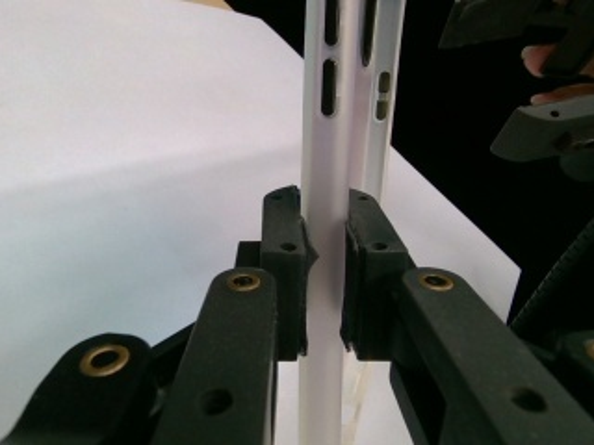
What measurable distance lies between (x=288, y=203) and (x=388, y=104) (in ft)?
0.196

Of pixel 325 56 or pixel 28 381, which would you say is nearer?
pixel 325 56

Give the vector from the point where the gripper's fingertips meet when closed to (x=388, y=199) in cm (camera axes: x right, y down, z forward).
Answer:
(9.2, -3.3, 32.6)

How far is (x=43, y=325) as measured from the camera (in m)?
0.172

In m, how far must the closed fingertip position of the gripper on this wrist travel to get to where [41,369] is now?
0.132

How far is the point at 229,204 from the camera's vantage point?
0.290 metres

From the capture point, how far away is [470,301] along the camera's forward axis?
70 mm

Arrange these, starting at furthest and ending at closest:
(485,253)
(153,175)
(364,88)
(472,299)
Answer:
(485,253) → (153,175) → (364,88) → (472,299)

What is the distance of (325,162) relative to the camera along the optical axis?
0.090m

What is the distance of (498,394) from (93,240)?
0.687 feet

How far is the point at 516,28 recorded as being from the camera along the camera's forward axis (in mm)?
186

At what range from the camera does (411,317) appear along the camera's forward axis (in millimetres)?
71

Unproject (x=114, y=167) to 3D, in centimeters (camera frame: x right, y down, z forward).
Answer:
(-11.5, -3.5, 25.1)

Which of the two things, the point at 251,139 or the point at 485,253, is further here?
the point at 485,253

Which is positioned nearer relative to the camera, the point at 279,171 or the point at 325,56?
the point at 325,56

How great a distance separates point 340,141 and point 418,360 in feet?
0.155

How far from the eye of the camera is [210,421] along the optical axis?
4.6 cm

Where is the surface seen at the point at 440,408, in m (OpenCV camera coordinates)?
(0.024, 0.031, 0.067)

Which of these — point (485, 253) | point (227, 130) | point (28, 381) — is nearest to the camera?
point (28, 381)

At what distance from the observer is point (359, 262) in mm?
83

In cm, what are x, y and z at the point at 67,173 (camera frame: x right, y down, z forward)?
(-13.3, -2.8, 22.9)

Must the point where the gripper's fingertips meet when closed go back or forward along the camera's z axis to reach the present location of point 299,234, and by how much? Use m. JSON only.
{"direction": "back", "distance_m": 0.024}

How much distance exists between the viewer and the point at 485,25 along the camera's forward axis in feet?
0.597

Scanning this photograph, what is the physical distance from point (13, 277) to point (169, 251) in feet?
0.258

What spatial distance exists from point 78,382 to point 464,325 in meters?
0.057

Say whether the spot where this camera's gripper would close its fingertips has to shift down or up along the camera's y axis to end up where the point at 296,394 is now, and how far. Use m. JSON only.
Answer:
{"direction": "down", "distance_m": 0.087}

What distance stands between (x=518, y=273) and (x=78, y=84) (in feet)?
1.691
